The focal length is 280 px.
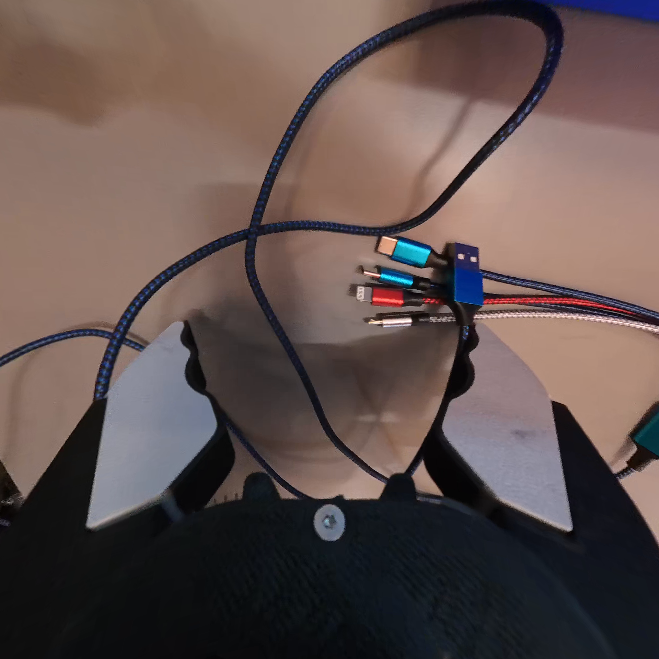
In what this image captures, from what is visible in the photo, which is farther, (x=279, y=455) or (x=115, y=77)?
(x=279, y=455)

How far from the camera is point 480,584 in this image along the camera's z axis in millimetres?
43

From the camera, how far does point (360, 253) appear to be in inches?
4.93

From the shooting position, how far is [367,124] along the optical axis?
10.6cm

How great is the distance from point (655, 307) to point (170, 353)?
210 mm

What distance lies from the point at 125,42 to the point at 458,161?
0.428 ft

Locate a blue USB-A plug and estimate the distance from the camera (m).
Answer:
(465, 278), 0.114 m

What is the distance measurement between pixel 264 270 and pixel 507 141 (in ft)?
0.364

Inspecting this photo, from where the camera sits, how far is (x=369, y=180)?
4.48 inches

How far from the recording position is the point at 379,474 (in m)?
0.166

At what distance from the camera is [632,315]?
125 mm

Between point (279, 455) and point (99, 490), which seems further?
point (279, 455)

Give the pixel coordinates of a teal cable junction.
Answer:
[647,438]

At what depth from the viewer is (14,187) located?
12.1 cm

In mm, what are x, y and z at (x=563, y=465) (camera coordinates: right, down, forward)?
(54, 31, 64)

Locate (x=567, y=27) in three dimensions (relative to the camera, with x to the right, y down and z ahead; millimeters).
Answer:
(80, -101, 93)

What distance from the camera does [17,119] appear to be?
0.111 metres

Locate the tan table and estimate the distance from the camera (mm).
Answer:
(142, 178), 117 mm

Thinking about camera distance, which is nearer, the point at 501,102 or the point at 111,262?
the point at 501,102

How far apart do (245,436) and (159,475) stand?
4.56 inches
